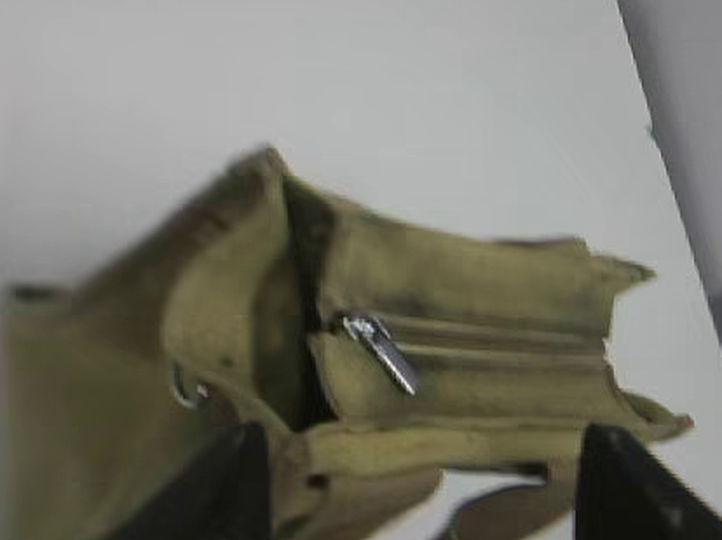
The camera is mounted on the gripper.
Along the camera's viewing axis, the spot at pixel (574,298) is 14.1 in out.
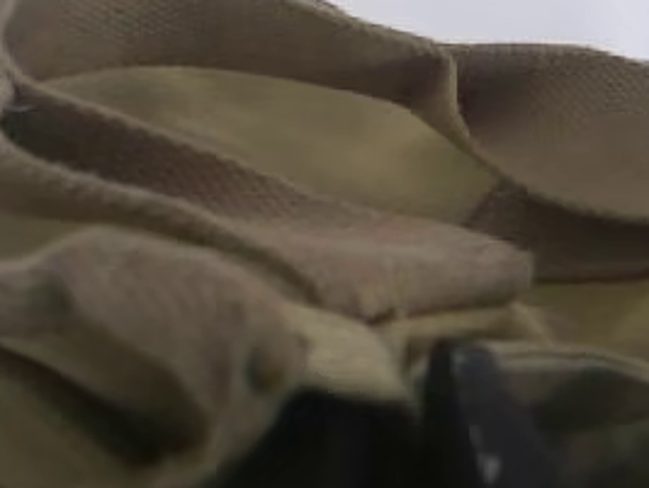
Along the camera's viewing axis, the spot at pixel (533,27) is 19.5 in out.
